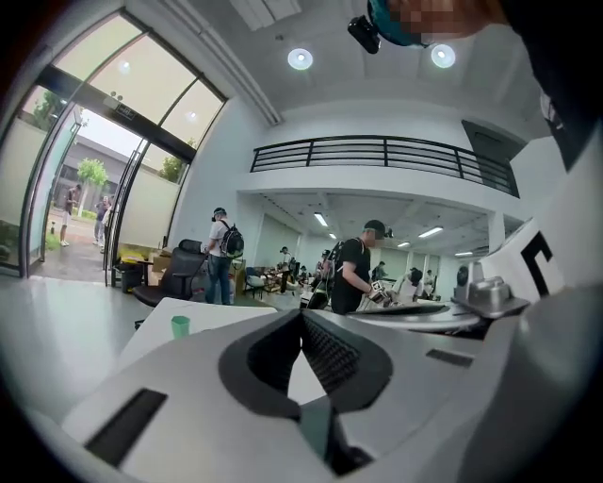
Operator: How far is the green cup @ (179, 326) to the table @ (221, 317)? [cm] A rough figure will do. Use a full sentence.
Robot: The distance from the green cup @ (179, 326) to the table @ (221, 317) is 32 centimeters.
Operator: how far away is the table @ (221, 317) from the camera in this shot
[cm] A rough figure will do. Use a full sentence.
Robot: The photo places the table @ (221, 317) at a depth of 64 centimeters.
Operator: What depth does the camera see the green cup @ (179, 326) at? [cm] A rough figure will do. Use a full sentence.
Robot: The green cup @ (179, 326) appears at a camera distance of 34 centimeters.
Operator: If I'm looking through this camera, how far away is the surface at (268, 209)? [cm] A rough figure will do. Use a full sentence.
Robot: The estimated depth of the surface at (268, 209) from the camera is 438 centimeters.
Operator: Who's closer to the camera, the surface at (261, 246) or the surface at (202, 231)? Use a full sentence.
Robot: When the surface at (261, 246) and the surface at (202, 231) are compared by distance to the camera, the closer is the surface at (202, 231).
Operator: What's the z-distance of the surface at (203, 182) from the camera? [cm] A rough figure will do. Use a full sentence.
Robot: From the viewpoint of this photo, the surface at (203, 182) is 237 centimeters away.
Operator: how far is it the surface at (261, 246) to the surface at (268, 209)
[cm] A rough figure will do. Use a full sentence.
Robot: A string stretched from the surface at (261, 246) to the surface at (268, 209) would measure 118 centimeters.
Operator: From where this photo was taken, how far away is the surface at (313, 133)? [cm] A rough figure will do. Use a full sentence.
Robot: From the viewpoint of this photo, the surface at (313, 133) is 290 centimeters away.
